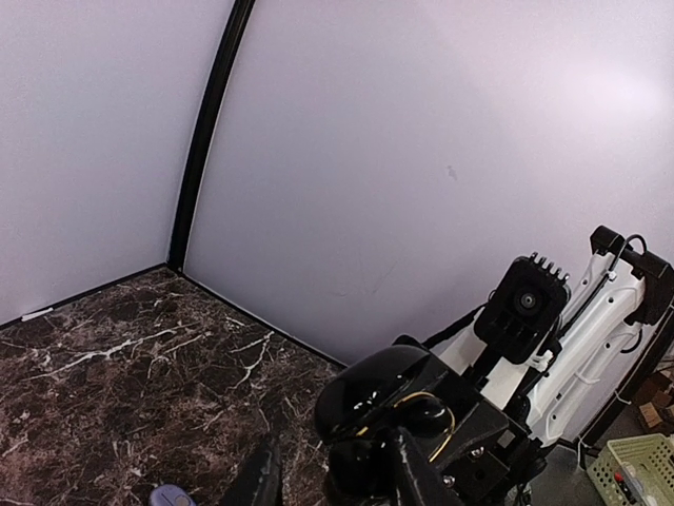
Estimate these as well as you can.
point (626, 355) camera range = 0.514 meters
farther from lens, point (289, 180) or point (459, 24) = point (289, 180)
lens-to-point (372, 64) distance = 0.576 meters
